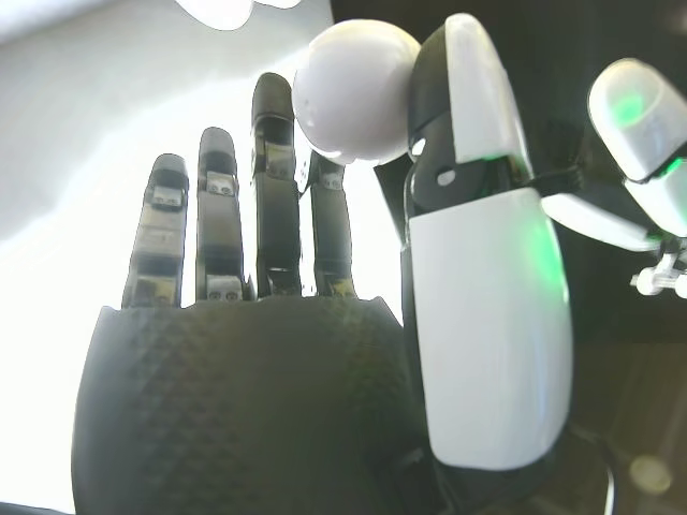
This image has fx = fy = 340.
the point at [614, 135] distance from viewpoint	0.184 m
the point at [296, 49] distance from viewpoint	0.423 m
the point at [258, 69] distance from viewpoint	0.399 m
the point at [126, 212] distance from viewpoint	0.348 m
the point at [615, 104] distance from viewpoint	0.178 m
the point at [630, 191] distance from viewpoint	0.207 m
